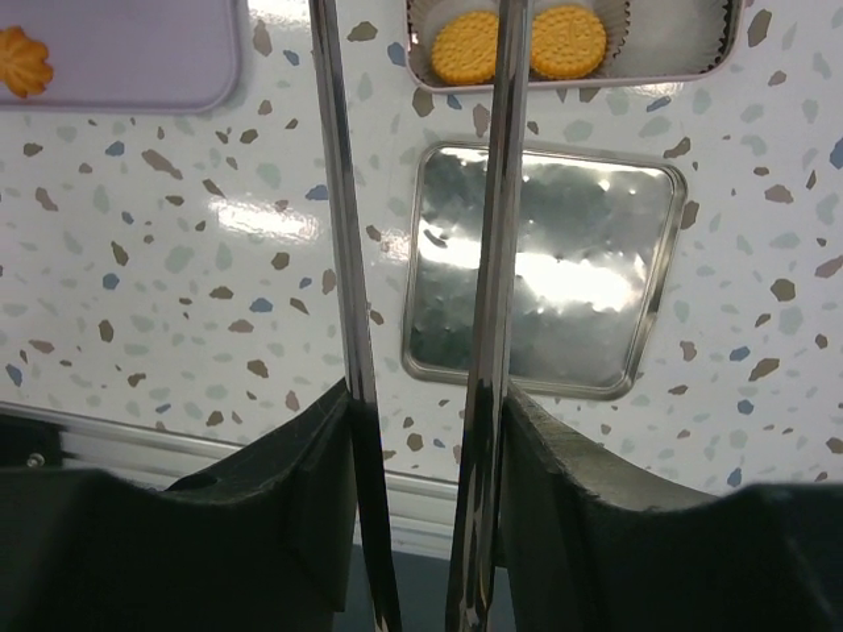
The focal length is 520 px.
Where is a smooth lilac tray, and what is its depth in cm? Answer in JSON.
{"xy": [127, 55], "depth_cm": 34.0}
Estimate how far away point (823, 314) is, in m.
0.392
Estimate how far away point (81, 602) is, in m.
0.033
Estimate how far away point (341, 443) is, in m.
0.105
